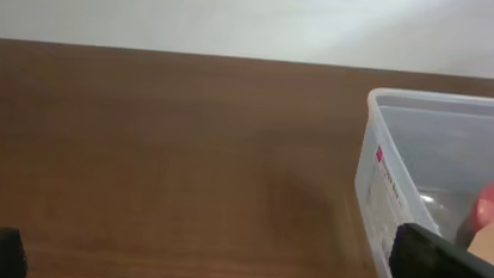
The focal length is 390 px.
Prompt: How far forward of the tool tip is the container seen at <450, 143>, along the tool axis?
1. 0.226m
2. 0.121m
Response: 1

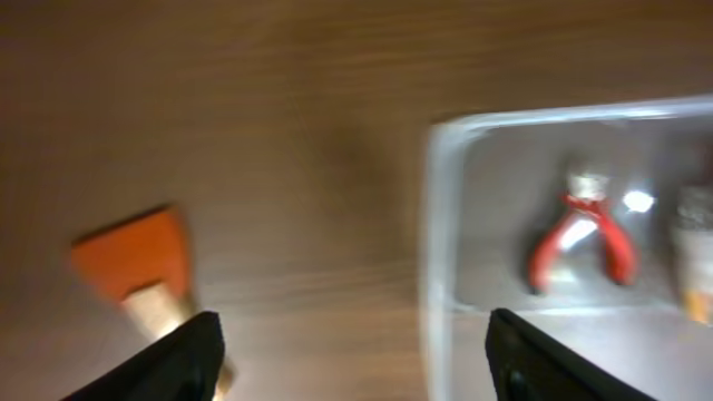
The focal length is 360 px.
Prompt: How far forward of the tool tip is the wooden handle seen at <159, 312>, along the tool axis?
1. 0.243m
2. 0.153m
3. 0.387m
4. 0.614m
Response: 2

